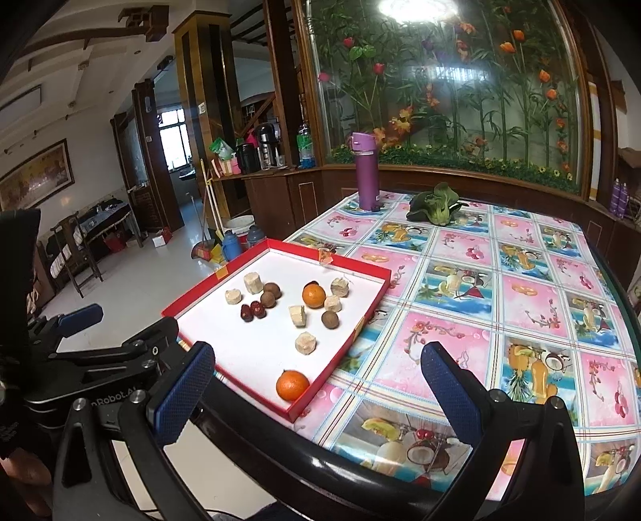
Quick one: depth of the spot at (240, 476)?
That's 0.67 m.
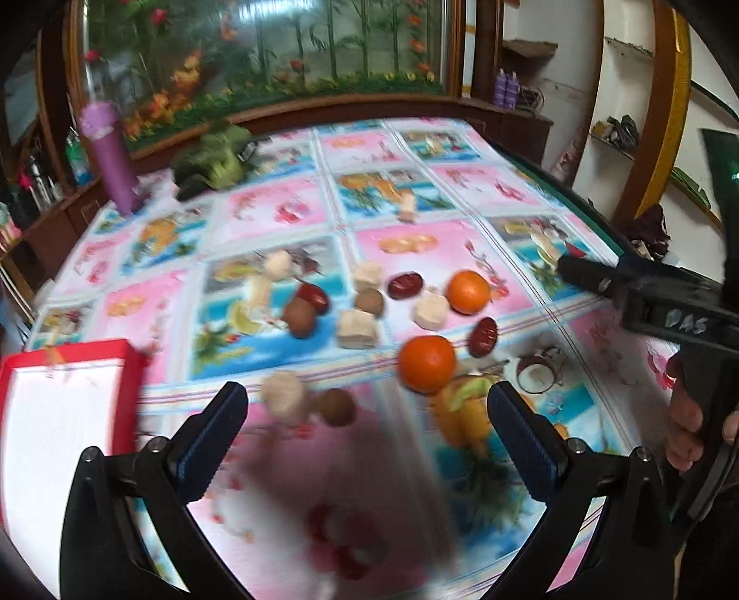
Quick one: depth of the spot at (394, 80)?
That's 1.01 m.
